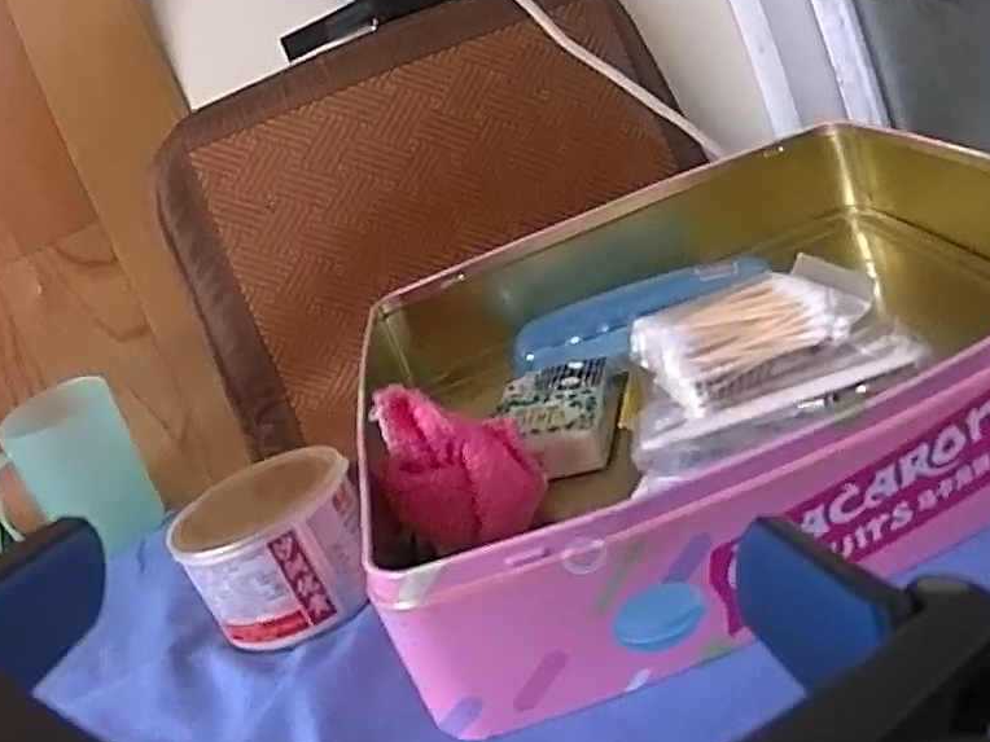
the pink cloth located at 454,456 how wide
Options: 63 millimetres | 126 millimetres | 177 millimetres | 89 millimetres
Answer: 63 millimetres
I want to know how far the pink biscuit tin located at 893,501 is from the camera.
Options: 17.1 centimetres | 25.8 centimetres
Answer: 25.8 centimetres
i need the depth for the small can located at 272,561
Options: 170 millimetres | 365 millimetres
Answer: 365 millimetres
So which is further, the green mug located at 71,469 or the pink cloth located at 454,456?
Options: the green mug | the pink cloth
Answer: the green mug
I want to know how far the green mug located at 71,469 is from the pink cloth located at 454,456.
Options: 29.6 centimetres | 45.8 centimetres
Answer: 29.6 centimetres
